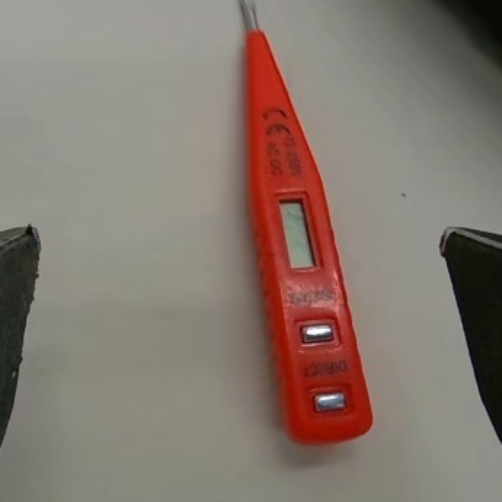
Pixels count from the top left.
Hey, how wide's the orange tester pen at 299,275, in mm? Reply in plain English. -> The real-world width of the orange tester pen at 299,275 is close to 19 millimetres.
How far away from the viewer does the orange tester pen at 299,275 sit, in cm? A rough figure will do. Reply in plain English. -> The camera sees the orange tester pen at 299,275 at a depth of 13 centimetres.
